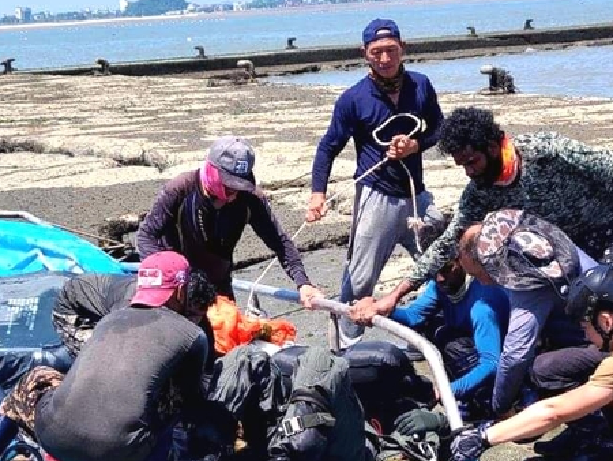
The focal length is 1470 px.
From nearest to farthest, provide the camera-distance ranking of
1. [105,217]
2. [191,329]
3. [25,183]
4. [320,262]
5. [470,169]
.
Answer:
[191,329] → [470,169] → [320,262] → [105,217] → [25,183]

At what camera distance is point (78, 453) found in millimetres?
5427

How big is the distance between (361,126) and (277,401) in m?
2.45

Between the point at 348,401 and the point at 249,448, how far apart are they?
45cm

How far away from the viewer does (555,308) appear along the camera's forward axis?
648 centimetres

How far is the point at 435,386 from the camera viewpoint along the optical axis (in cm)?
684

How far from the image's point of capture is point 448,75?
39.5 m

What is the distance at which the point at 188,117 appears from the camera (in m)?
24.9

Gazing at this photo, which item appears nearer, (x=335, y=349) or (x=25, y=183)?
(x=335, y=349)

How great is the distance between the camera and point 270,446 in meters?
5.62

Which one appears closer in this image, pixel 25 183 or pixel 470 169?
pixel 470 169

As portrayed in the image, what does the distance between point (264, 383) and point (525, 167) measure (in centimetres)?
165

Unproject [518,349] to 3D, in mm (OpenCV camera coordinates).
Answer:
(926, 521, 6378)

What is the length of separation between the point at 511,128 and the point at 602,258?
12.6 m

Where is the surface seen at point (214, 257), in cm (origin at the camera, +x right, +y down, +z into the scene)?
(-45, 13, 727)

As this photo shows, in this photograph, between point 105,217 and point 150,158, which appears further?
point 150,158

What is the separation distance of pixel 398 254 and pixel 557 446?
448 cm

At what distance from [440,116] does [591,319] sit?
2399 mm

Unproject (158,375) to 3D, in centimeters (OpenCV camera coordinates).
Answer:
(-53, 53, 539)

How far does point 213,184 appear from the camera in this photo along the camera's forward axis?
6995mm

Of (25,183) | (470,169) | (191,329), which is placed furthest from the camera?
(25,183)

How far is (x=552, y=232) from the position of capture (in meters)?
6.32

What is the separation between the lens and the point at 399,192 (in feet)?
25.7
